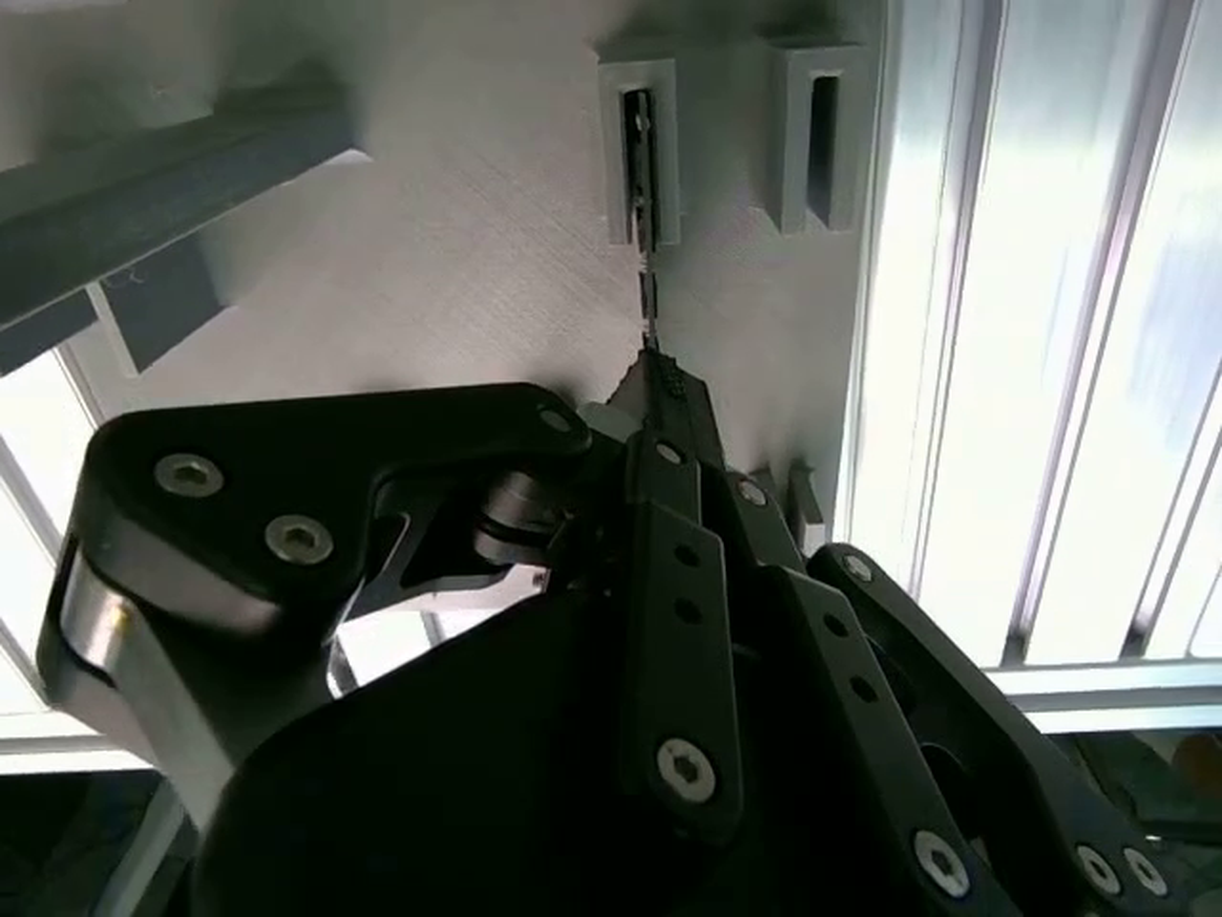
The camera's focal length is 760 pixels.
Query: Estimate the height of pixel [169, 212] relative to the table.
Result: ~77 millimetres
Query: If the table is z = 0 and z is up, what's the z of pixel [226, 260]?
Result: ~0 millimetres
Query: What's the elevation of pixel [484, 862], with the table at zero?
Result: ~150 millimetres
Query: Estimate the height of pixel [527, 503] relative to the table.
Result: ~92 millimetres
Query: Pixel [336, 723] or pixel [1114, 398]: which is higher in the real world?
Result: Pixel [336, 723]
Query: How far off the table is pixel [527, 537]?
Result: ~93 millimetres
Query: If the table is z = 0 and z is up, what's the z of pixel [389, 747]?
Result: ~142 millimetres
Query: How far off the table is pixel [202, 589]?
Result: ~129 millimetres
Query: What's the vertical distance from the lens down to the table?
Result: ~183 millimetres
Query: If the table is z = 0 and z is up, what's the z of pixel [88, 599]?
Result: ~125 millimetres
